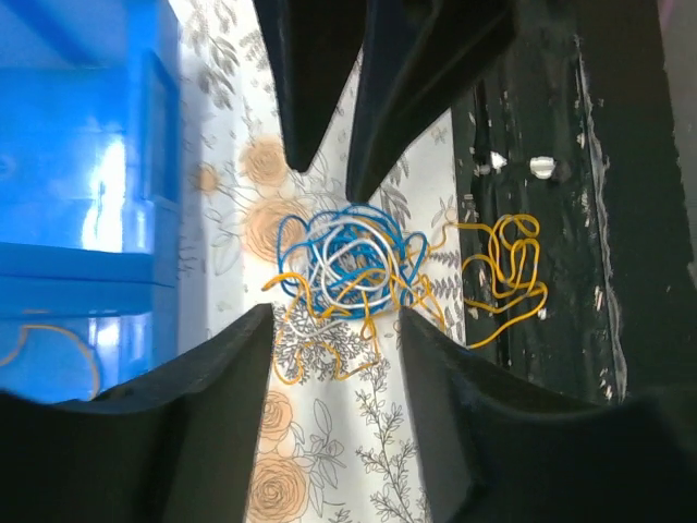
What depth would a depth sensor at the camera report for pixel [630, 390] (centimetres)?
~25 cm

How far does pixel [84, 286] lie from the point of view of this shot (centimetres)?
~17 cm

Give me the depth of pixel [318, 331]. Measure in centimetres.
~25 cm

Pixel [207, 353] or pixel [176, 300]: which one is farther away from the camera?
Pixel [176, 300]

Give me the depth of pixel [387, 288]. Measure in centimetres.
~24 cm

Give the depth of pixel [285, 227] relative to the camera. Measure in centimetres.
~25 cm

